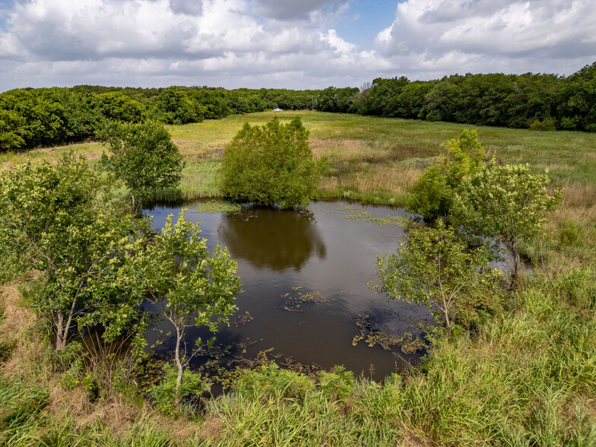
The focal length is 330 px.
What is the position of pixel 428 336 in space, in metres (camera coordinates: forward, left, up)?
(13.30, -5.28, -4.57)

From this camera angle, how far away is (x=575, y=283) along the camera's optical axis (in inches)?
552

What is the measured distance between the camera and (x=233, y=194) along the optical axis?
1225 inches

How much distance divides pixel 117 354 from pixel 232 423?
24.9ft

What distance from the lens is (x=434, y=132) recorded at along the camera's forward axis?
68.4 m

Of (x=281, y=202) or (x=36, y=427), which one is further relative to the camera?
(x=281, y=202)

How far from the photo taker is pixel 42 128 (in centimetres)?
5047

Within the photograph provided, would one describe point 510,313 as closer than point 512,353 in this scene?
No

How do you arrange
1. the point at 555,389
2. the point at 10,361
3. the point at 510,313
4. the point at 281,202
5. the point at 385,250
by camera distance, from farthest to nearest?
the point at 281,202, the point at 385,250, the point at 510,313, the point at 10,361, the point at 555,389

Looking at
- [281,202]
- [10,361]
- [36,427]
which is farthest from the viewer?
[281,202]

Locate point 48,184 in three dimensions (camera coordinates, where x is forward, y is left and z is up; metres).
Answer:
(10.90, 8.29, 1.30)

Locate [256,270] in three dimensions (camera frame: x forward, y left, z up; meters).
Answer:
(20.27, 2.56, -2.89)

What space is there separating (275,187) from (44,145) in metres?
50.2

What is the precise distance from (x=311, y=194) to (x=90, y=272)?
23.3 meters

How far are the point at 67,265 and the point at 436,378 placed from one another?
40.0 feet

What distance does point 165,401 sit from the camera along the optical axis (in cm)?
943

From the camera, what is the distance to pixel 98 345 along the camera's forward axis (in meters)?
13.8

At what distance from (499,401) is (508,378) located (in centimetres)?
106

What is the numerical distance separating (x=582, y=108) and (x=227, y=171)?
73.9m

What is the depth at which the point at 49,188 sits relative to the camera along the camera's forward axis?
10977mm

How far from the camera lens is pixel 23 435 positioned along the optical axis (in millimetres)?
6930

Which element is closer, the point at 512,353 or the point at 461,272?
the point at 512,353

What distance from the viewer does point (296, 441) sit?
25.5ft
